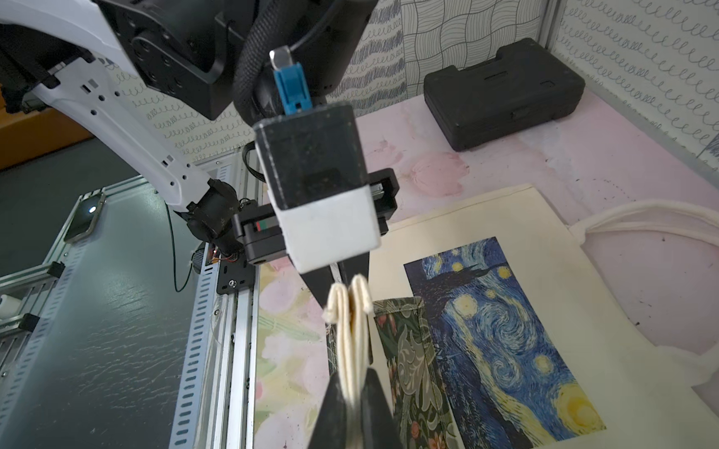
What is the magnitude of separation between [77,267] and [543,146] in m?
1.030

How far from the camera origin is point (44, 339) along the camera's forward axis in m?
0.533

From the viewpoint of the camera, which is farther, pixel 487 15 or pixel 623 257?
pixel 487 15

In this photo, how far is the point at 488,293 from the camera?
0.393 meters

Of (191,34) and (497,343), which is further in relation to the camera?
(497,343)

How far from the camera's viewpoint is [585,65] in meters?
0.608

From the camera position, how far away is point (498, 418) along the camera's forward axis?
31.7cm

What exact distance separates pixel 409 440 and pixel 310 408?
0.430 ft

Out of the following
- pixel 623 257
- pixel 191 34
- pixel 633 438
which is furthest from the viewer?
pixel 623 257

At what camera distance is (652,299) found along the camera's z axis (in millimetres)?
353

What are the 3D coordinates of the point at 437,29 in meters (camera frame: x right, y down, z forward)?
(0.172, -0.402, 0.628)

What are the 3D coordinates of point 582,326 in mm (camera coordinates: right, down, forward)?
(275, 118, 352)

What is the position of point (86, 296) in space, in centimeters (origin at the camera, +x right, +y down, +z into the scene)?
(-58.4, 14.4, 57.0)

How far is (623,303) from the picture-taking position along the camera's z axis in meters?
0.358

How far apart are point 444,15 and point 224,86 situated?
60.7 centimetres

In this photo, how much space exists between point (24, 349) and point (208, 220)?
49.4 cm

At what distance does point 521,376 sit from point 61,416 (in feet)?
2.307

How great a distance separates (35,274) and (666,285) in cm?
116.3

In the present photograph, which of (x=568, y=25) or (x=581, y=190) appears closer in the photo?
(x=581, y=190)

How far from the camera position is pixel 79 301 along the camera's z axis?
22.38 inches

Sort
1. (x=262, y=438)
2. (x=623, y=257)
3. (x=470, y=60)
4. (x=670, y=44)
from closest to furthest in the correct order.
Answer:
(x=262, y=438) → (x=623, y=257) → (x=670, y=44) → (x=470, y=60)

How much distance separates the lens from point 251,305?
48.2 centimetres

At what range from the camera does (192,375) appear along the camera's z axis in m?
0.428
